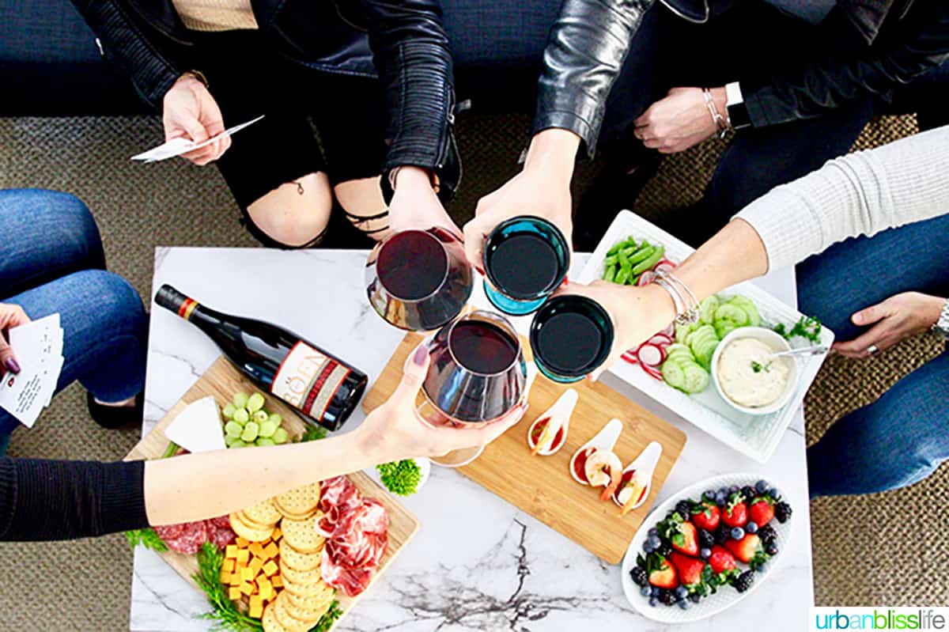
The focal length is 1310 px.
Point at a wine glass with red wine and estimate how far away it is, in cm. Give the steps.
Pixel: (474, 374)
Endpoints: (448, 465), (492, 313)
Size in the image = √((492 - 448)² + (465 - 313)²) = 158 px
Actual size ≈ 15.5 cm
Distance from the camera = focal length · actual size / size in the image = 1310 · 15.5 / 158 = 128.5 cm
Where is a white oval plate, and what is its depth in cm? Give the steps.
Pixel: (723, 590)
Endpoints: (640, 613), (774, 484)
Size in the image = √((774 - 640)² + (613 - 484)²) = 186 px
Actual size ≈ 22.5 cm
Distance from the camera = focal length · actual size / size in the image = 1310 · 22.5 / 186 = 158.5 cm
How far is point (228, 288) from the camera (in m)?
1.685
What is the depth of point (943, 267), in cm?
172.3
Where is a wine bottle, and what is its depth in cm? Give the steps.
Pixel: (276, 361)
Endpoints: (158, 290), (354, 406)
Size in the image = √((354 - 158)² + (406 - 290)²) = 228 px
Actual size ≈ 28.1 cm
Distance from the camera = focal length · actual size / size in the image = 1310 · 28.1 / 228 = 161.5 cm
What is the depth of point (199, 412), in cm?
159.9
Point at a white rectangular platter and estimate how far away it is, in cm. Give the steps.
Pixel: (710, 400)
Endpoints: (611, 224), (778, 440)
Size in the image = √((778 - 611)² + (440 - 224)²) = 273 px
Actual size ≈ 33.6 cm
Distance from the camera = focal length · actual size / size in the image = 1310 · 33.6 / 273 = 161.2 cm
